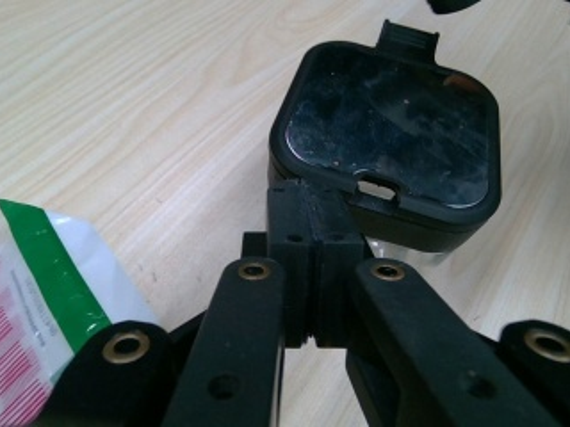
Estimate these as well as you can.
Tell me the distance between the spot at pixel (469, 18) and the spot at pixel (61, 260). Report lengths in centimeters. 37.6 cm.
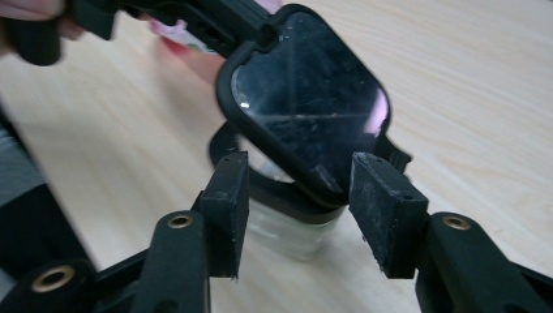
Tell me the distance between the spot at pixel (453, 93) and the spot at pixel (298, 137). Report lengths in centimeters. 23.7 cm.
